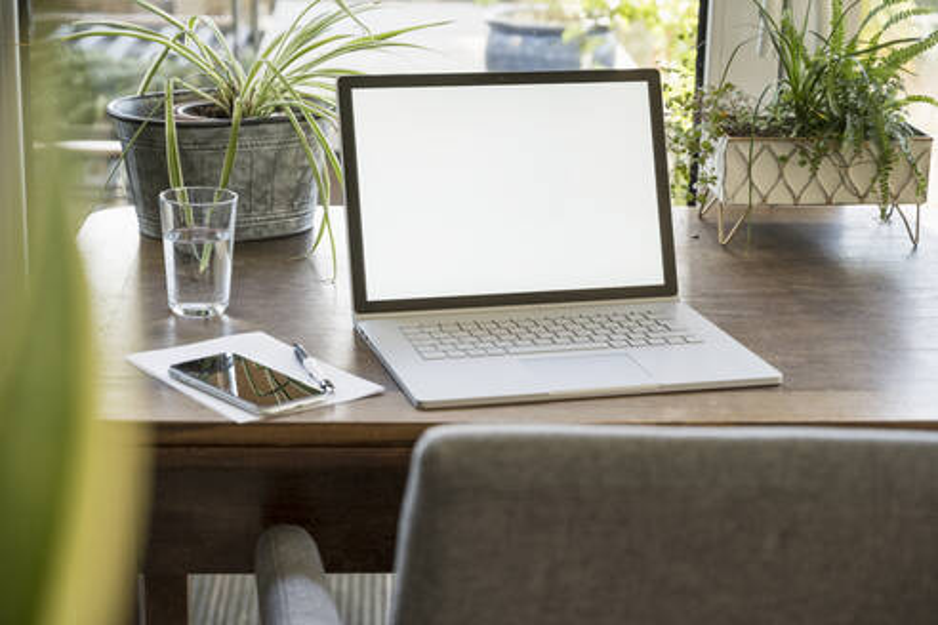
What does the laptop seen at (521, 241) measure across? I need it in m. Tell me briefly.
About 0.39m across.

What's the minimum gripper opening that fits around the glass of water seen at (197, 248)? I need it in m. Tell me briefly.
0.07m, roughly.

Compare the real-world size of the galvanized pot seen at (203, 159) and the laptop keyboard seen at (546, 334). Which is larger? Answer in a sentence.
The laptop keyboard is the bigger object.

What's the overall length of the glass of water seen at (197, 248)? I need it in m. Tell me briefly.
0.12m or so.

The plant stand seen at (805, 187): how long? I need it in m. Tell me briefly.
Maybe 0.23m.

